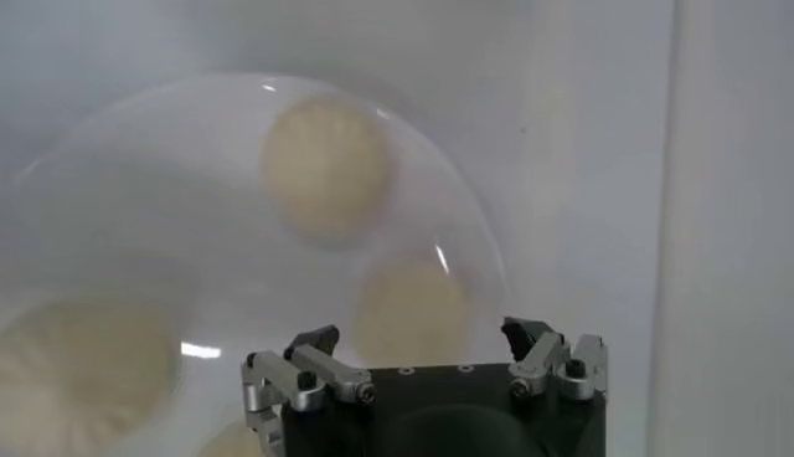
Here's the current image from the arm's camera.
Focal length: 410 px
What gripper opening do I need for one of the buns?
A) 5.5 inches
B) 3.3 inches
B)

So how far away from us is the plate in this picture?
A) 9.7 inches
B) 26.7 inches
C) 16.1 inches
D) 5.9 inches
A)

